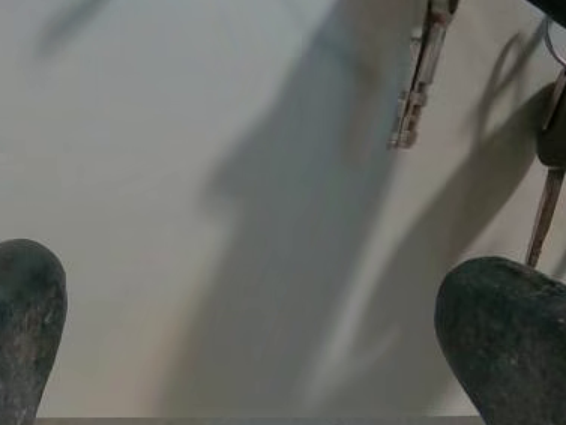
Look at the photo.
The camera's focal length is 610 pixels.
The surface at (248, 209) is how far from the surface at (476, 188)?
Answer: ~3.1 inches
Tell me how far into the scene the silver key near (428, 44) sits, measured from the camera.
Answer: ~6.5 inches
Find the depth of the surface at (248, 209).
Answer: ~7.2 inches
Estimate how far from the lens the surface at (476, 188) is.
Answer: ~8.2 inches
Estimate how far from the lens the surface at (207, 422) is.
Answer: ~8.3 inches
